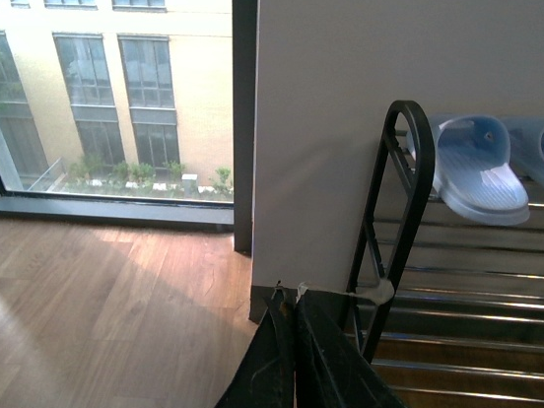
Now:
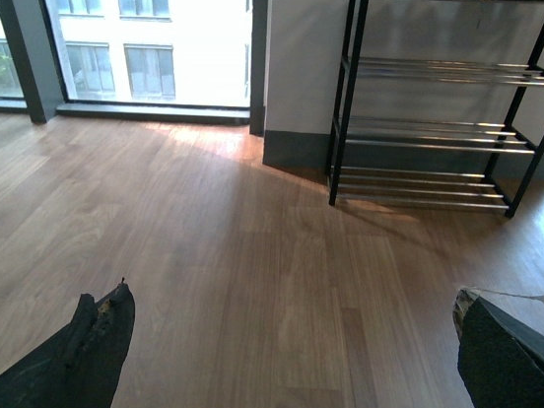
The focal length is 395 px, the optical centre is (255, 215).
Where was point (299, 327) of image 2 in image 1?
hidden
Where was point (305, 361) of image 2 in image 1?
hidden
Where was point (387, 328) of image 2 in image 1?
hidden
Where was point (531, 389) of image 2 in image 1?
on the gripper
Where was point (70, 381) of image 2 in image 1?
on the gripper
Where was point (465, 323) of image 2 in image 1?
on the gripper
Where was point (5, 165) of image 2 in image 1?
out of view
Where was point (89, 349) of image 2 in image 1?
on the gripper
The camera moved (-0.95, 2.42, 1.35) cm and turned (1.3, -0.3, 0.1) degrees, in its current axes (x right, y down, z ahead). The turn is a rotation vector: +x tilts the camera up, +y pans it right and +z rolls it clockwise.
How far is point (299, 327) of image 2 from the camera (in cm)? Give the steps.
Same point in image 1: hidden, so can't triangulate
Depth by eye ≈ 72.7 cm
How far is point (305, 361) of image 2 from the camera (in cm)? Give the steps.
Same point in image 1: hidden, so can't triangulate
Depth by eye ≈ 66.9 cm
